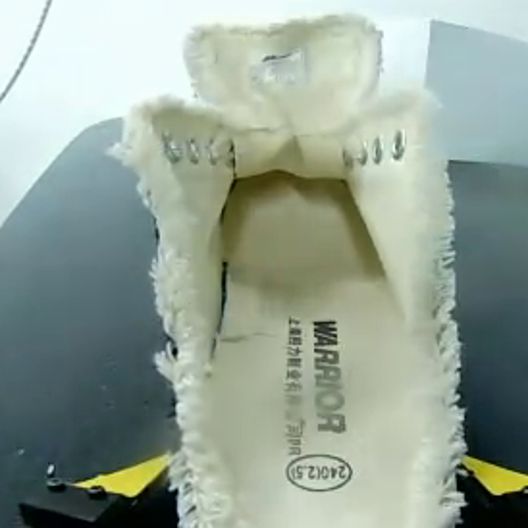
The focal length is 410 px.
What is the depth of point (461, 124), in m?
0.344
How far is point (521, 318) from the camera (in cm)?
18.9
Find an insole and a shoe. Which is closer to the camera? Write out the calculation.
Insole: pixel (316, 367), depth: about 13.2 cm
Shoe: pixel (295, 189), depth: about 17.1 cm
Comparison: 13.2 < 17.1
Closer to the camera: insole
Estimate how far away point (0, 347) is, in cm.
16.3
